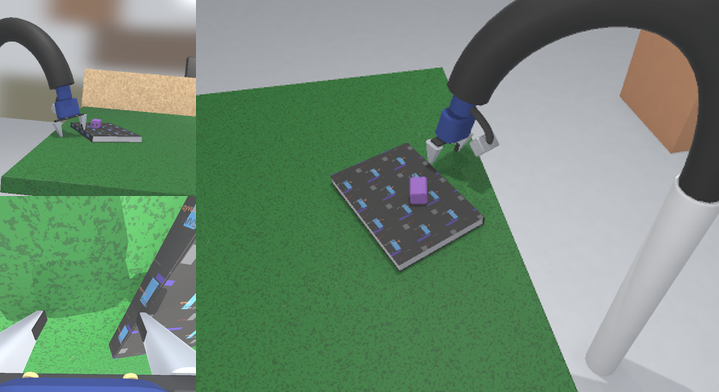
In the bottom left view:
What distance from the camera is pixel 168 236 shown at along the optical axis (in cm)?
7.5

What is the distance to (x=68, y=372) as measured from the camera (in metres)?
0.19

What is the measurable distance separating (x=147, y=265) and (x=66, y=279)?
57mm

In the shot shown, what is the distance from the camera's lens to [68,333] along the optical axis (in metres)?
0.12

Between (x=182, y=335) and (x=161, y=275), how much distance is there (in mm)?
106

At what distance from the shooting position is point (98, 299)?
0.10m

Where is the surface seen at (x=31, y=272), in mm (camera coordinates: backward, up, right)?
(-74, 13, -38)

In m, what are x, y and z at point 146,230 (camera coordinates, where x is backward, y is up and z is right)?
(-0.072, 0.037, 0.028)

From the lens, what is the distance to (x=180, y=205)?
0.07 meters

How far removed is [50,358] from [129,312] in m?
0.11

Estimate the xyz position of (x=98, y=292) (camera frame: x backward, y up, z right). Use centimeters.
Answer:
(-9.5, 0.1, 0.0)

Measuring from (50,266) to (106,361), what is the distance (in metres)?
0.18

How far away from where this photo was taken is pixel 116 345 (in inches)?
5.38

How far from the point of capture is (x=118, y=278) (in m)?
0.09

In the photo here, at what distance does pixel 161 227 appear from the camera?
0.07 m

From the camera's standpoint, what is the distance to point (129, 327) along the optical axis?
0.373 feet
